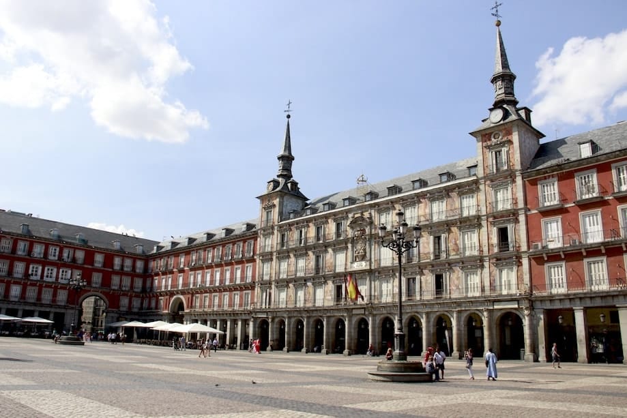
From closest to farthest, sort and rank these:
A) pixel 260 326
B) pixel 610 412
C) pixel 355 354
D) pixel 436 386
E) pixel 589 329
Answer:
pixel 610 412
pixel 436 386
pixel 589 329
pixel 355 354
pixel 260 326

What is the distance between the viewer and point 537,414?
1059 cm

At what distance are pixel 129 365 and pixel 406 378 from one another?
41.2 feet

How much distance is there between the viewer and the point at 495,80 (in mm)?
41500

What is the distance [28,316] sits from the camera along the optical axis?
207 feet

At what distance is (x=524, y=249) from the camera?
35031 mm

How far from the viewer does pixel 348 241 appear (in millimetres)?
47656

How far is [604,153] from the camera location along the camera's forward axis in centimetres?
3212

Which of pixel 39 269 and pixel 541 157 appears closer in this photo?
pixel 541 157

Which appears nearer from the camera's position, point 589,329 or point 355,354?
point 589,329

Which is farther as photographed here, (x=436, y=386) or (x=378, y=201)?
(x=378, y=201)

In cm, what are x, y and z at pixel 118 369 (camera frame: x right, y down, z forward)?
(-792, 651, 1973)

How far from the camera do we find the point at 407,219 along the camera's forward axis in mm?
43750

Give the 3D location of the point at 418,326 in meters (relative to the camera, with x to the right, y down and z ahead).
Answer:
(9.36, 10.51, 43.31)

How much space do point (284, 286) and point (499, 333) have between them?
24.0 metres

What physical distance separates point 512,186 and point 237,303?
35.6 meters

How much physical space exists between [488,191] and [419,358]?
14328 mm

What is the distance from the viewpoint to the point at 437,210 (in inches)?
1631

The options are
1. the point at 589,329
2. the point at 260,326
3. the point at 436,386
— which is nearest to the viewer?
the point at 436,386

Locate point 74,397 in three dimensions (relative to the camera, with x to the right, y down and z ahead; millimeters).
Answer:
(-5451, 4302, 11070)

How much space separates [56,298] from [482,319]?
5542 centimetres

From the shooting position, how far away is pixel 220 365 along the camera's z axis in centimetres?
2544

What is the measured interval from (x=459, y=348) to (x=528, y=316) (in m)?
6.05
